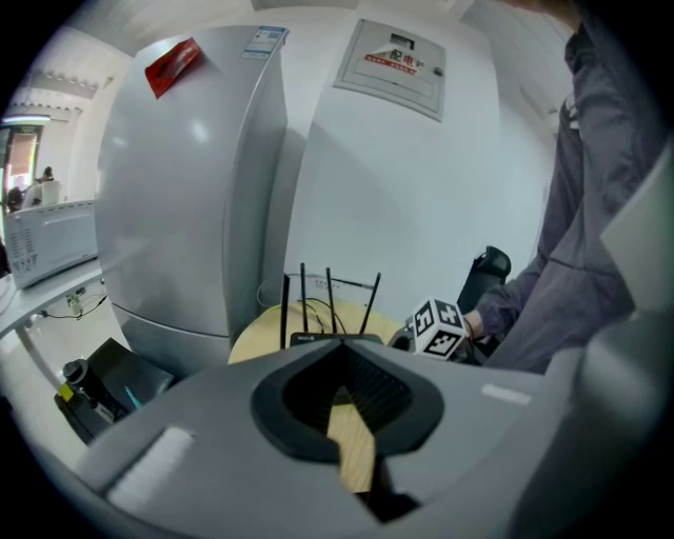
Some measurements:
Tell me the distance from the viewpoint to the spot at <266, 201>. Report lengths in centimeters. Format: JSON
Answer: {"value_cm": 69.2}
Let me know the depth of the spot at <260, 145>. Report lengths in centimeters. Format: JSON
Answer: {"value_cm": 38.2}
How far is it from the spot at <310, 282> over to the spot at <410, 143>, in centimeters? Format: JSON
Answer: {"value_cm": 72.2}
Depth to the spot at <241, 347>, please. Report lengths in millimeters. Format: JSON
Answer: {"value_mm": 335}
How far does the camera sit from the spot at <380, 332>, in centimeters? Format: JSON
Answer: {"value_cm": 53.1}
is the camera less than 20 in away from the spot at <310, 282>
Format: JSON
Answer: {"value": false}
